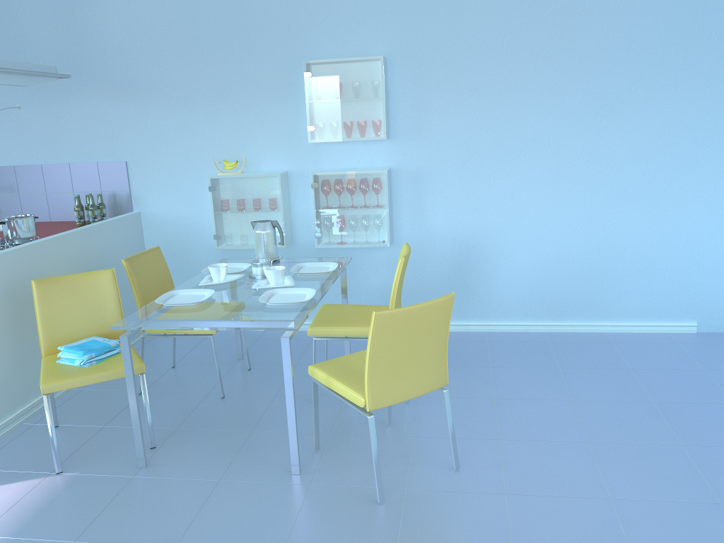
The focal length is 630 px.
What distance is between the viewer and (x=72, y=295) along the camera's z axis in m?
2.78

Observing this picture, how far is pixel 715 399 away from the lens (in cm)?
284

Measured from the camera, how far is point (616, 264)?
3.67 meters

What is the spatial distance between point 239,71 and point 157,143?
70 cm

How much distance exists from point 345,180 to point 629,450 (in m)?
2.05

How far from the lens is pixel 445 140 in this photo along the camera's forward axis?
12.0 ft

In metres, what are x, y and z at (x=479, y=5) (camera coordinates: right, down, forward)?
(0.64, -1.46, 3.44)

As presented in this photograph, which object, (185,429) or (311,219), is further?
(311,219)

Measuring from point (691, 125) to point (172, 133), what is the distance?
3010mm

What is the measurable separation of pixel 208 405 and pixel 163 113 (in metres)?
1.88

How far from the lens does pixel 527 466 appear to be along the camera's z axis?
7.79ft

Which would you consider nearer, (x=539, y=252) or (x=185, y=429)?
(x=185, y=429)

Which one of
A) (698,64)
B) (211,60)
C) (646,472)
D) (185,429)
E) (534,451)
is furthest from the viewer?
(211,60)

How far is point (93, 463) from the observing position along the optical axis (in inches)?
100

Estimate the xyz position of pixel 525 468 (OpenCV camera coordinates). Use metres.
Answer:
(0.62, 0.74, 2.37)

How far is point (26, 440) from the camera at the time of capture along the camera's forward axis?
9.07 feet

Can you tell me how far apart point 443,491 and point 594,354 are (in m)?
1.58

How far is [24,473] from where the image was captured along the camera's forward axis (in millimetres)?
2498

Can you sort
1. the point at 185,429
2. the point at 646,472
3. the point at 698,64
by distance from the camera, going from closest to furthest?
1. the point at 646,472
2. the point at 185,429
3. the point at 698,64

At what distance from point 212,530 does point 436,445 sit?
3.09 feet

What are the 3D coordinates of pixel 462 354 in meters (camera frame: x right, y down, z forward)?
(0.56, 0.47, 3.52)

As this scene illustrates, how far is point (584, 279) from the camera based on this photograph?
372cm

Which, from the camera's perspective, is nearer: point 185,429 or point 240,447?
point 240,447
